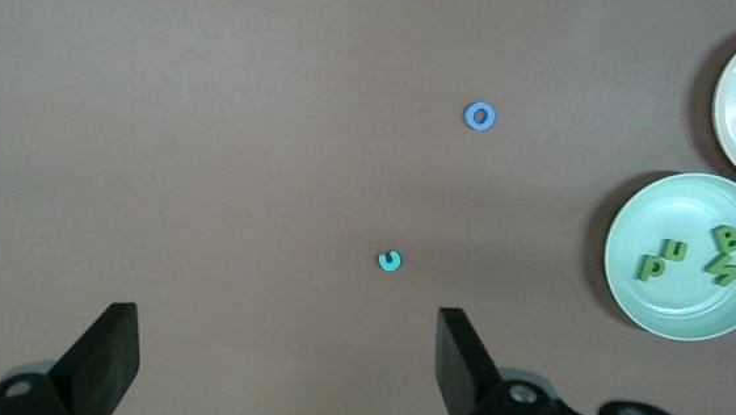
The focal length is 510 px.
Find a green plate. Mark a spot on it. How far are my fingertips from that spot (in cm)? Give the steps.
Where the fingertips would meet: at (288, 331), depth ≈ 16.4 cm
Green plate: at (681, 301), depth ≈ 61.3 cm
Forward = object depth - fingertip depth = 61.3 - 16.4 = 44.9 cm
Right of the fingertips ≈ 45.0 cm
Down from the fingertips ≈ 13.5 cm
Distance = √(forward² + right² + down²) = √(44.9² + 45.0² + 13.5²) = 65.0 cm
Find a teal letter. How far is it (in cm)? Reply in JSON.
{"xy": [673, 251], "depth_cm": 60.3}
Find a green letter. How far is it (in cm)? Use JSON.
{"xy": [652, 265], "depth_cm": 60.6}
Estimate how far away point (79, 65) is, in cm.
62.0
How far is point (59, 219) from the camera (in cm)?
63.1
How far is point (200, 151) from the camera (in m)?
0.62
